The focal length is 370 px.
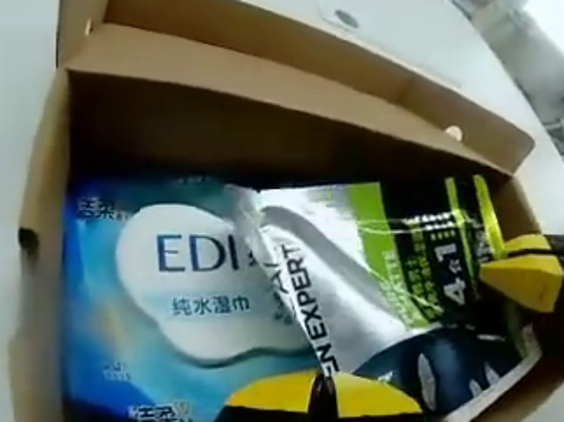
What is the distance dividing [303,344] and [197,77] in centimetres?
12.4

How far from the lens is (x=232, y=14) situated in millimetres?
250

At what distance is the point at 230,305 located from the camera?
0.493 ft

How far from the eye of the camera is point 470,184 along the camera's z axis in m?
0.20

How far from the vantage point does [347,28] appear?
1.443ft

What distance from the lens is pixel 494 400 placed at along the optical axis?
15.4 cm

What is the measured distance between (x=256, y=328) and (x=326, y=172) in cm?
9.0

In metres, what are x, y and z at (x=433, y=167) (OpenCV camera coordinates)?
(0.092, -0.027, 0.212)

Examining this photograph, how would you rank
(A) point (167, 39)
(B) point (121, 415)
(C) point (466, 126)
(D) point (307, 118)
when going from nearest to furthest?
(B) point (121, 415), (D) point (307, 118), (A) point (167, 39), (C) point (466, 126)

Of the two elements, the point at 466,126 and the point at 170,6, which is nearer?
the point at 170,6

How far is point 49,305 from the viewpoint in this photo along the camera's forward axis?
0.323 ft

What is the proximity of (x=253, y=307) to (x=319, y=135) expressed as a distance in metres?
0.08

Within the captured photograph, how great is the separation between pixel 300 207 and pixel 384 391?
0.267ft

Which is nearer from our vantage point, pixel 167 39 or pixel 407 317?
pixel 407 317

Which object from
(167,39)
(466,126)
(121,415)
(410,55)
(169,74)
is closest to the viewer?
(121,415)

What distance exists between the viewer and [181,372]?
131 mm

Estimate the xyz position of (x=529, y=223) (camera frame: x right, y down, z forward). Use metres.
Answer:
(0.178, 0.010, 0.223)

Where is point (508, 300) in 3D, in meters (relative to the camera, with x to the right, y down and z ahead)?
(0.130, 0.053, 0.180)

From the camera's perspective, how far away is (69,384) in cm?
10.3

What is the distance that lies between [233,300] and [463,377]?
11.4 cm

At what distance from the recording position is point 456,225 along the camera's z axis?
18.4 cm

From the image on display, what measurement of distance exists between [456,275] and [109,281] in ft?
0.54
